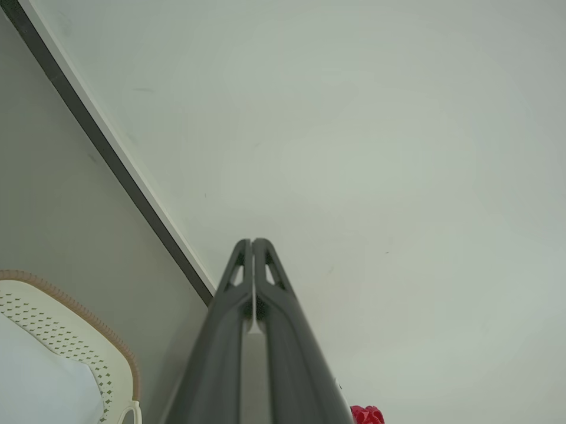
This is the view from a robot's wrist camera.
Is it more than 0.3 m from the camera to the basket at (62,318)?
Yep
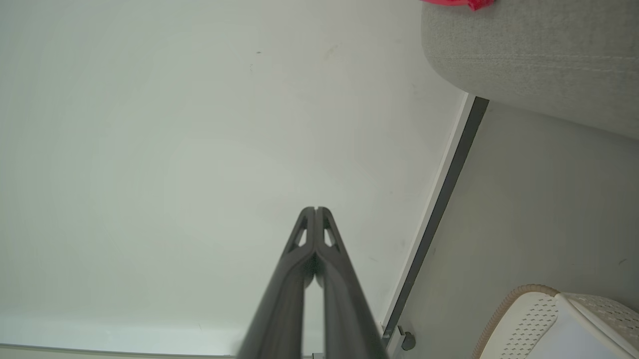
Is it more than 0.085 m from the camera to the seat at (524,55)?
Yep
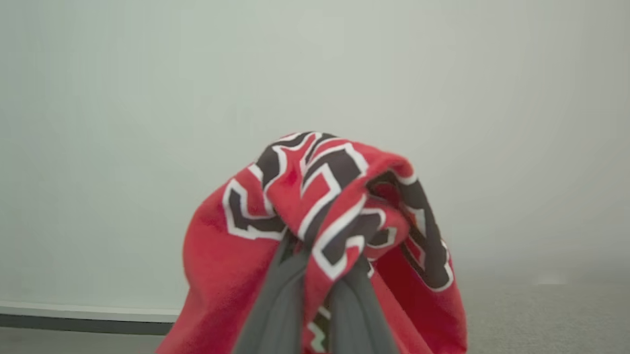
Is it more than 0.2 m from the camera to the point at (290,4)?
Yep
